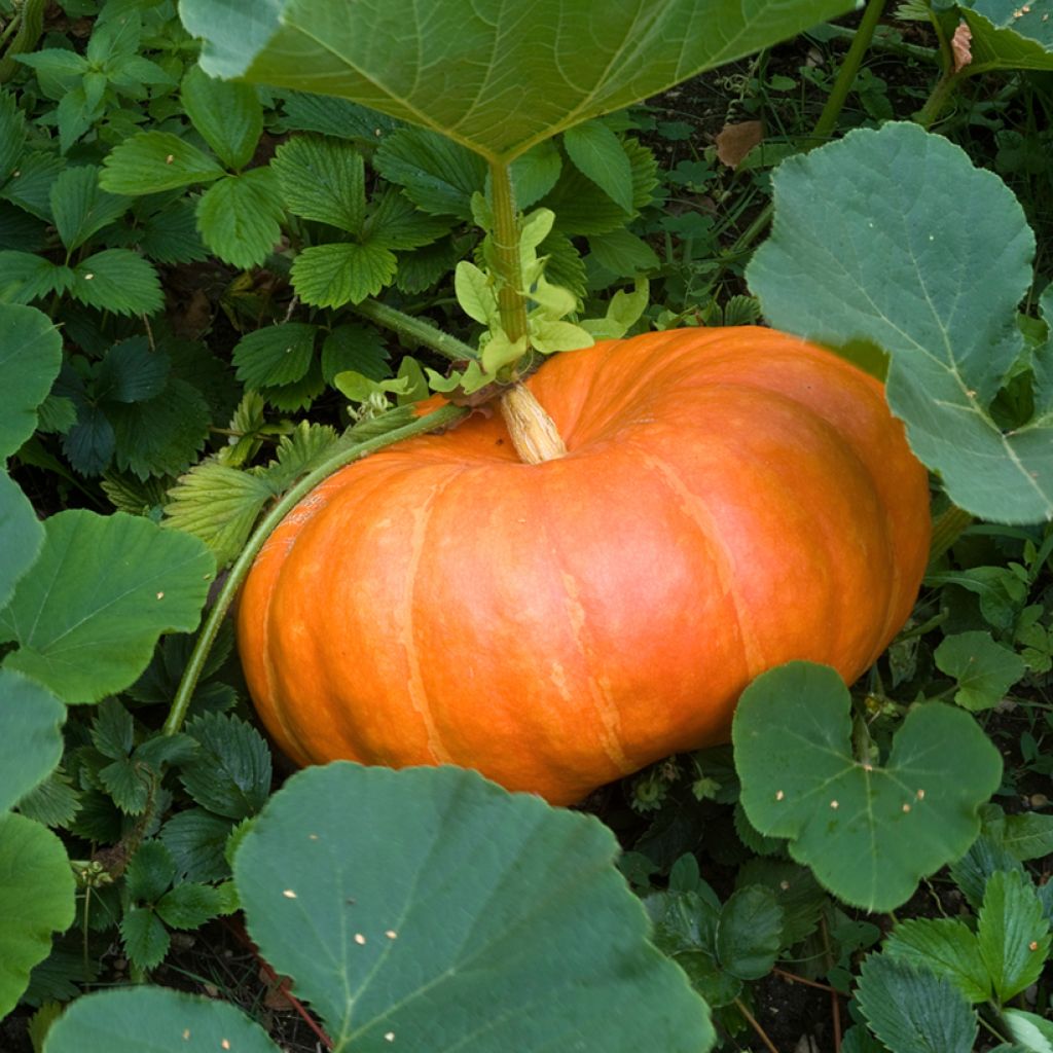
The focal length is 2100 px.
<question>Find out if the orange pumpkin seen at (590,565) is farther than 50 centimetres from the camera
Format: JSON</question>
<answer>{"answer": true}</answer>
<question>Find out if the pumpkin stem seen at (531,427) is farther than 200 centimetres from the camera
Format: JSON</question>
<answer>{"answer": false}</answer>
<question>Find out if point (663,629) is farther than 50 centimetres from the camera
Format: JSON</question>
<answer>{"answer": true}</answer>
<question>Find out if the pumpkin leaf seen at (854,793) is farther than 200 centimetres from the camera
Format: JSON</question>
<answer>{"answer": false}</answer>
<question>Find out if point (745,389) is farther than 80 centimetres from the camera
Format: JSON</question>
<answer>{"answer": true}</answer>
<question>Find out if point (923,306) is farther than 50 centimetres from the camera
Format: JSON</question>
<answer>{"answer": true}</answer>
